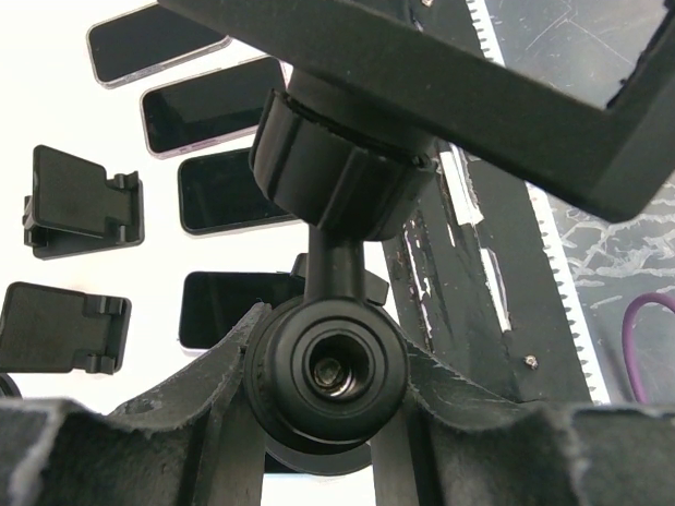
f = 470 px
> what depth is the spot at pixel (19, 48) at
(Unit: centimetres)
The depth at the spot at pixel (19, 48) is 50.9 centimetres.
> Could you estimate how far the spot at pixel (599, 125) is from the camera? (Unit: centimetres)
From where the picture was taken, the spot at pixel (599, 125) is about 6.3 centimetres away.
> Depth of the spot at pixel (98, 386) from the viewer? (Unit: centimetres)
The photo places the spot at pixel (98, 386) at a depth of 42.5 centimetres.
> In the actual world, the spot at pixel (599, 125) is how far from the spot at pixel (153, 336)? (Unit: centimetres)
The spot at pixel (599, 125) and the spot at pixel (153, 336) sit about 42.9 centimetres from each other.
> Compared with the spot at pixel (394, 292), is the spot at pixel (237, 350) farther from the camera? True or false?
False.
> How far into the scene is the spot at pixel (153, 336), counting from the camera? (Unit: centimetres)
Looking through the camera, the spot at pixel (153, 336) is about 42.9 centimetres away.
